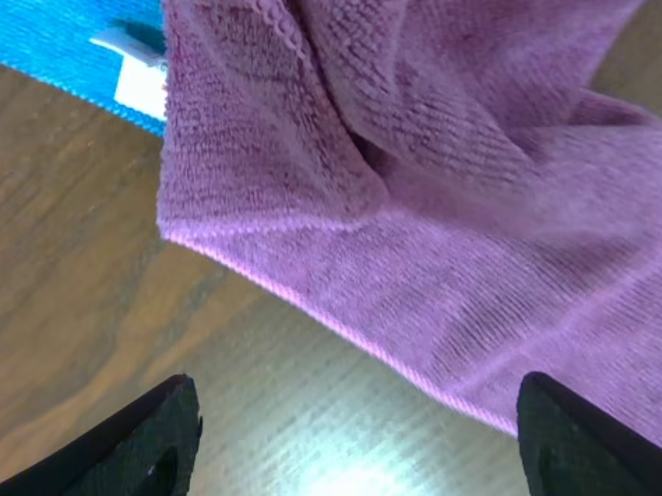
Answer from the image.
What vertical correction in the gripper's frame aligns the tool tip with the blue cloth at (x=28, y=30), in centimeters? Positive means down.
-7.3
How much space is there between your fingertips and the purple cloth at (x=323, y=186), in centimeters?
6.3
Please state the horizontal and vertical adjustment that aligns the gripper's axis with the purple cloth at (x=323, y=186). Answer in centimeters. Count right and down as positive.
-0.8, -3.2
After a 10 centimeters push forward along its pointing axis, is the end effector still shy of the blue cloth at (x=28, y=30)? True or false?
False
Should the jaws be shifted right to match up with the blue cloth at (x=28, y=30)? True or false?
False
